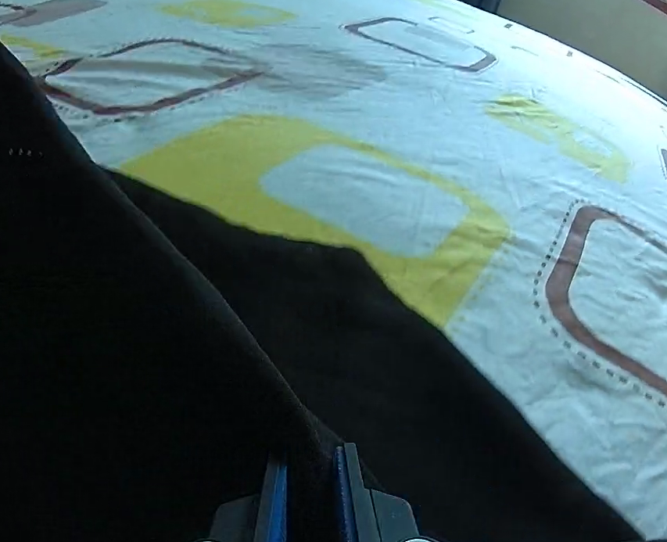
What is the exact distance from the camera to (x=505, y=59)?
806 millimetres

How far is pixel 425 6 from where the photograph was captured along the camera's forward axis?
1.068 meters

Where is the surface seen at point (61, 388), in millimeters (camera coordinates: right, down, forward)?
(-108, 44, 165)

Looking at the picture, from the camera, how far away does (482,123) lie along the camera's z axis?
0.506 metres

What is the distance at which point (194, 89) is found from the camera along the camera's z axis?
1.423ft

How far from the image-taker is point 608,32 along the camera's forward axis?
2241mm

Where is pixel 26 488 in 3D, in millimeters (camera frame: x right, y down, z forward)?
(-119, 80, 143)

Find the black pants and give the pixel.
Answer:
(88, 326)

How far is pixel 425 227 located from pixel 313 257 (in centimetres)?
10.5

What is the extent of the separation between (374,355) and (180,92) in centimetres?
33.8

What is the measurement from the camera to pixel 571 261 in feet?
1.114

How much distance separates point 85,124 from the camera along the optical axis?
35.8 centimetres

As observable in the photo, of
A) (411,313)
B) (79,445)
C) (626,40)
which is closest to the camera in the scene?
(79,445)

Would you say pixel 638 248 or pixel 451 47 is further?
pixel 451 47

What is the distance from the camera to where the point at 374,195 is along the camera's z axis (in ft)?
1.121

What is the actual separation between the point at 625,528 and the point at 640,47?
9.840 ft

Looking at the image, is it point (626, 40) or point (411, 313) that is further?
point (626, 40)

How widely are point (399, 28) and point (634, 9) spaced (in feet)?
7.784
